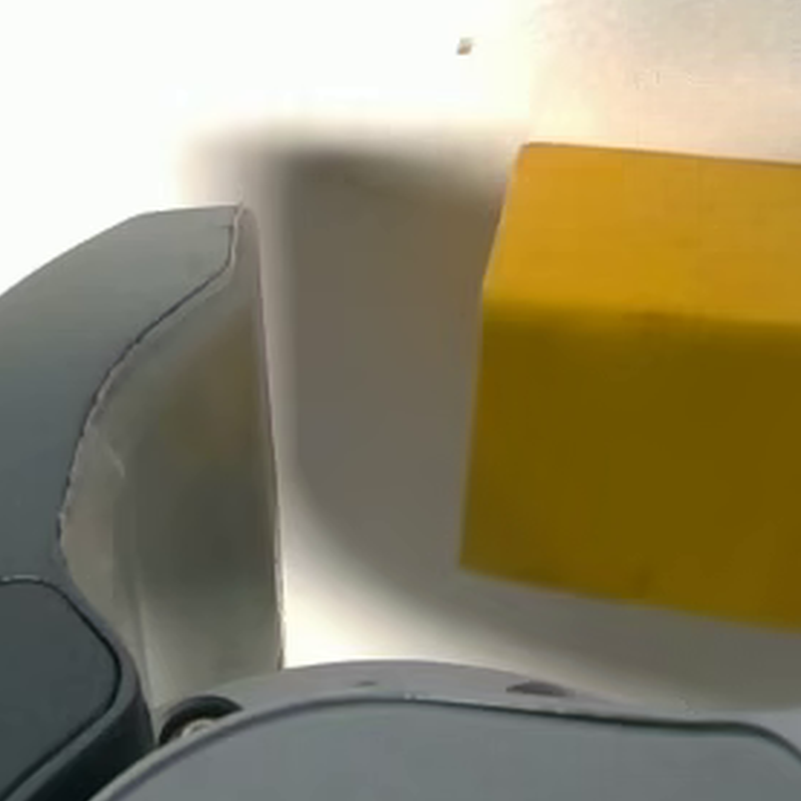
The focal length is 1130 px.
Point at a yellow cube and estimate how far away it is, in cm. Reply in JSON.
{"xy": [680, 380], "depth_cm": 11.4}
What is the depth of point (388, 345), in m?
0.170
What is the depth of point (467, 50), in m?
0.144
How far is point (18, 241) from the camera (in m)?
0.180
